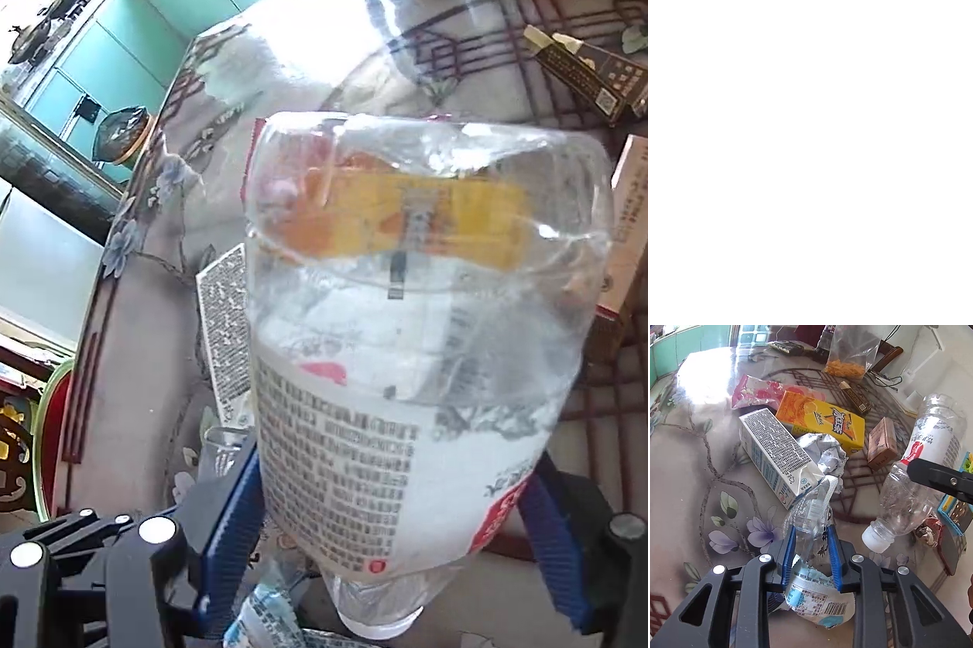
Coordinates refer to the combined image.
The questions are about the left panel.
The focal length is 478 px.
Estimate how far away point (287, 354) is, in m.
0.08
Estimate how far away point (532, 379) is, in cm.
7.6
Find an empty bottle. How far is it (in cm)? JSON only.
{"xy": [420, 355], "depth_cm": 7.2}
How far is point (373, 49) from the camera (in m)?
0.38
